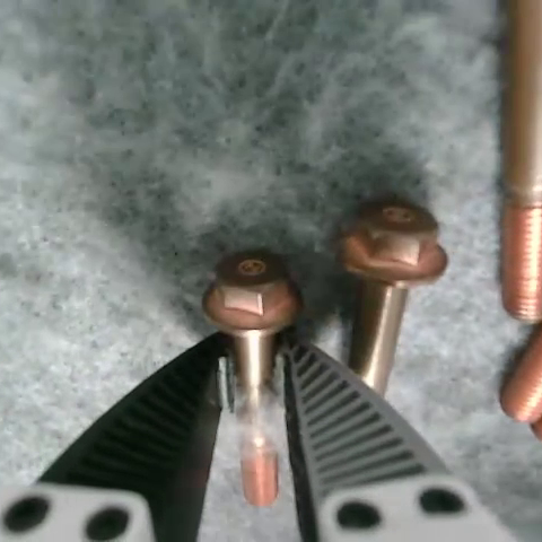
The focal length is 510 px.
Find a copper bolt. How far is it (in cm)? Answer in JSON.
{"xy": [390, 248], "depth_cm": 9.3}
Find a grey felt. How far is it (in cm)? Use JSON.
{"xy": [89, 147], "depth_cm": 10.3}
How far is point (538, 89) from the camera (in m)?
0.08
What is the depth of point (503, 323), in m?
0.11
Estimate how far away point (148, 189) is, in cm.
10.6
